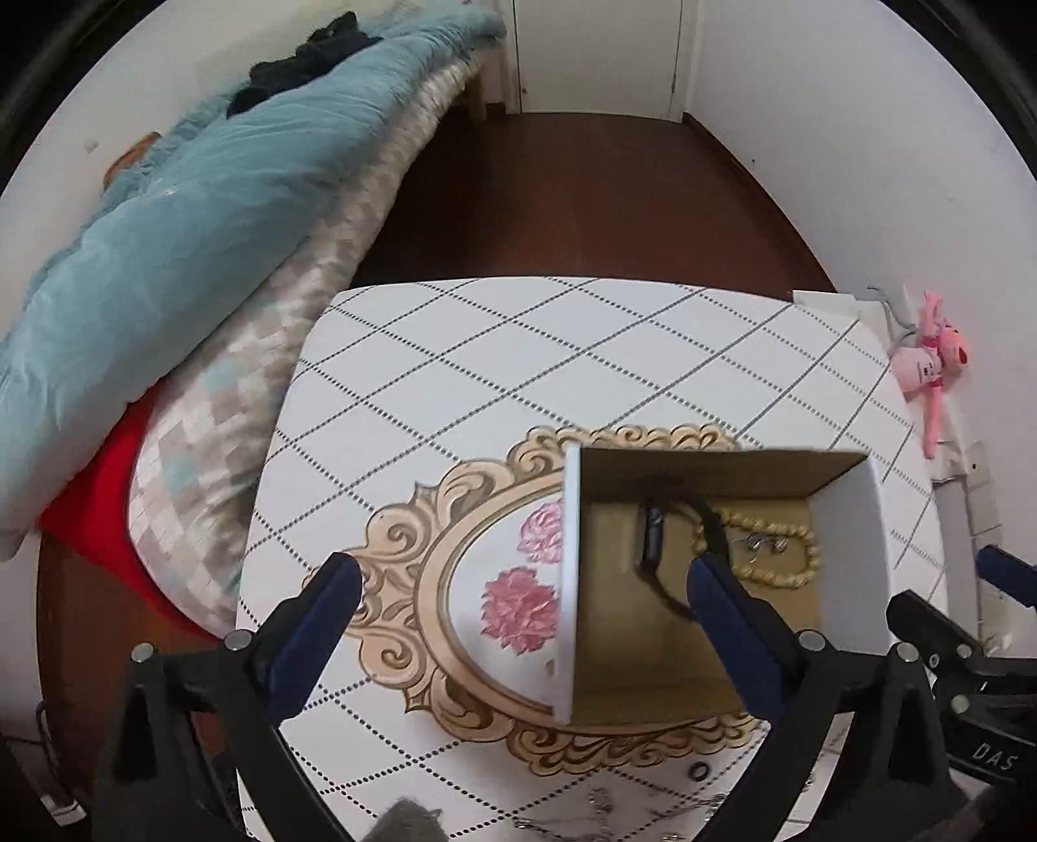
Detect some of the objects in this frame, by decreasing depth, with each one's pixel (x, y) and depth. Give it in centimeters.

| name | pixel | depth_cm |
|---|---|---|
| checkered mattress | [205, 445] | 24.2 |
| white cardboard box | [840, 491] | 18.0 |

